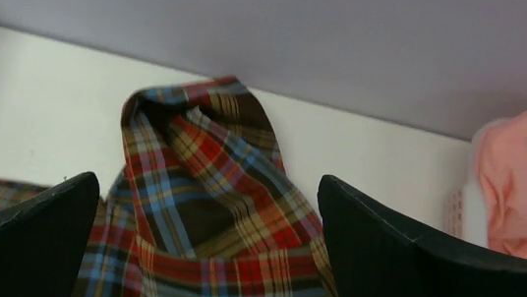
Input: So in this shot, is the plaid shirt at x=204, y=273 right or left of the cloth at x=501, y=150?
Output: left
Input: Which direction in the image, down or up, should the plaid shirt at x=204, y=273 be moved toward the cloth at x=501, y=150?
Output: up
